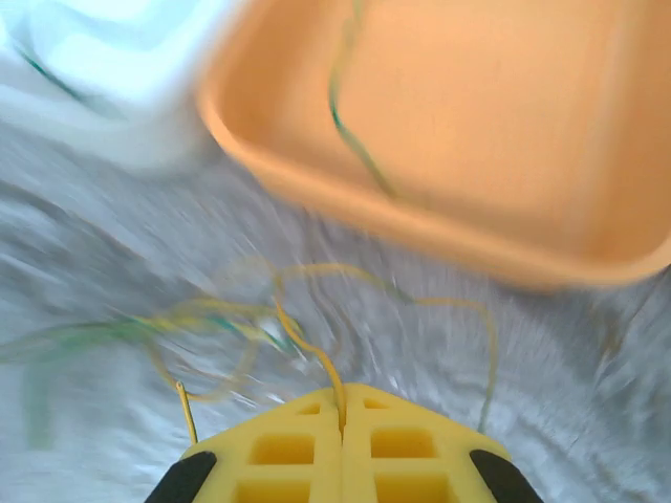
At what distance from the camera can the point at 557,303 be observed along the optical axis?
24.2cm

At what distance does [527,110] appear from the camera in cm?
28.0

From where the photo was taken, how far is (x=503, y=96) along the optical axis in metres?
0.284

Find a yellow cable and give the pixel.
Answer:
(333, 376)

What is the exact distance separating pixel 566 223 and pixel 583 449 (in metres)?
0.128

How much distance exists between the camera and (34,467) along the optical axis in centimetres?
21.8

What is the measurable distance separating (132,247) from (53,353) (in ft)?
0.246

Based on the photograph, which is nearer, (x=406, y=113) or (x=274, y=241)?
(x=274, y=241)

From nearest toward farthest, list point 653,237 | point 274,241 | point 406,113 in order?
point 653,237 < point 274,241 < point 406,113

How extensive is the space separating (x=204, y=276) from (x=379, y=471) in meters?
0.212

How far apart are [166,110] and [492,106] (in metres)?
0.210

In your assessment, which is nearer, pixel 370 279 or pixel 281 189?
pixel 281 189

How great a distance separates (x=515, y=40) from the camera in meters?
0.301

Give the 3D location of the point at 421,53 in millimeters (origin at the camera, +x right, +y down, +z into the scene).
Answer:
(62, -145, 299)

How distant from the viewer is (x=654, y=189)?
206 mm

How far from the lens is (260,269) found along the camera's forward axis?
252 millimetres

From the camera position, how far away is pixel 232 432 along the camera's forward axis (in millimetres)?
71

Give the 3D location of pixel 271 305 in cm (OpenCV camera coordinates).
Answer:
(-3.9, 3.2, 24.5)
